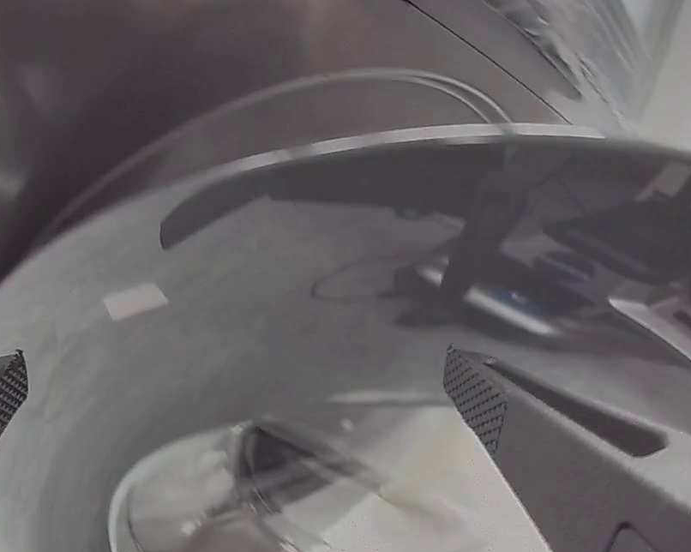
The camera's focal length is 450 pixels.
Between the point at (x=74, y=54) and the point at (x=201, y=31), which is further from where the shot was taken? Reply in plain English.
The more distant is the point at (x=201, y=31).

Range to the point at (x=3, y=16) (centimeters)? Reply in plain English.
9.3 cm, roughly.

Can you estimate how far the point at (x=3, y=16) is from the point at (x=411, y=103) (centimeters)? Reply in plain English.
My estimate is 19.3 cm.

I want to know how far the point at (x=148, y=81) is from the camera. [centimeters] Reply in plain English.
13.6 cm.

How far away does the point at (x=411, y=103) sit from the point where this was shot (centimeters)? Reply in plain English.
Approximately 22.4 cm.

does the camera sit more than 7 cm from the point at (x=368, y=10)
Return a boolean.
True

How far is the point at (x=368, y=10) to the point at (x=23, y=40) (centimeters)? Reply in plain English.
About 14.0 cm.

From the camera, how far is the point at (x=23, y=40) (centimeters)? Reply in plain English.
That's 10.1 cm.

